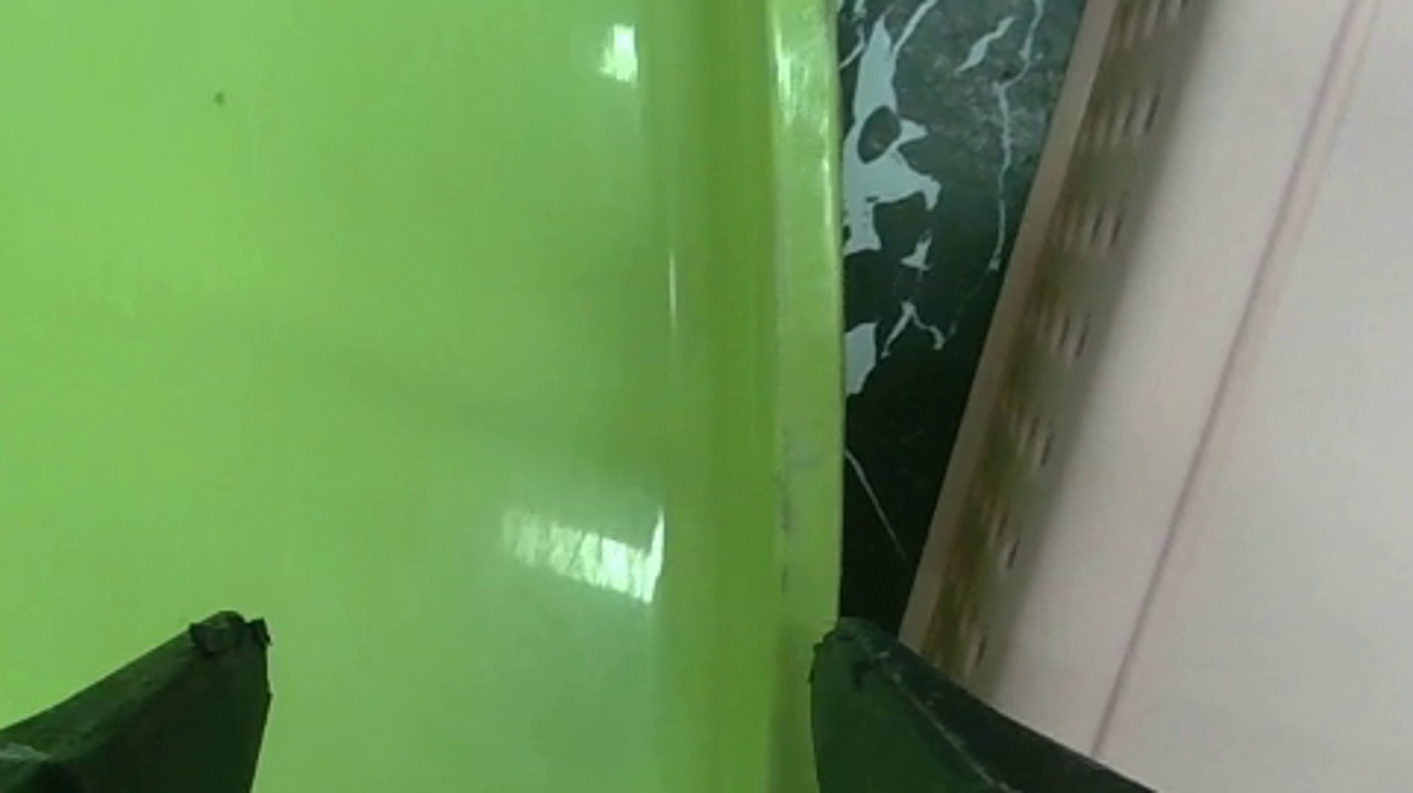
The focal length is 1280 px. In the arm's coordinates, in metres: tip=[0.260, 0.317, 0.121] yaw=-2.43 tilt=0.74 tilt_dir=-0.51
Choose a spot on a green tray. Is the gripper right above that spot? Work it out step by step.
Green tray: pixel (86, 204)
Spot straight below the gripper: (704, 491)
Offset right in the image ≈ -0.123 m
Offset up in the image ≈ 0.055 m
Image right, in the arm's axes = (cos(yaw), sin(yaw)) = (cos(-2.43), sin(-2.43)) = (-0.757, -0.653)
Image up, in the arm's axes = (-sin(yaw), cos(yaw)) = (0.653, -0.757)
Move = offset right × image right + offset up × image up = -0.123 × (-0.757, -0.653) + 0.055 × (0.653, -0.757) = (0.129, 0.039) m
Target = tip + move = (0.260, 0.317) + (0.129, 0.039) = (0.389, 0.356) m
Distance to move = √(0.129² + 0.039²) = 0.135 m
Lined up (within 0.02 m)? 0.135 ≥ 0.02, so no
